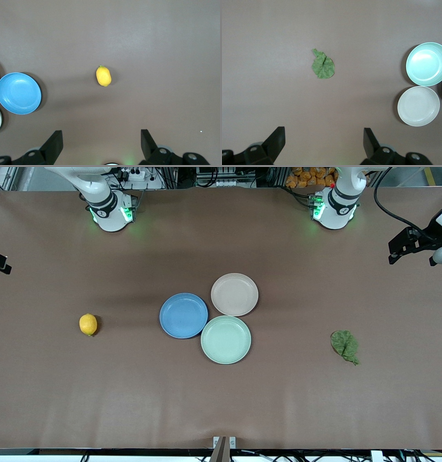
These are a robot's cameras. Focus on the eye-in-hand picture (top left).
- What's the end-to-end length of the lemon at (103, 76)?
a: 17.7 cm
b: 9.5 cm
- b
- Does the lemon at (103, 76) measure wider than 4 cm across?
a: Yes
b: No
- a
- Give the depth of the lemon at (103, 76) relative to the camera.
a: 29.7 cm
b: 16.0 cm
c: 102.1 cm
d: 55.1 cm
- d
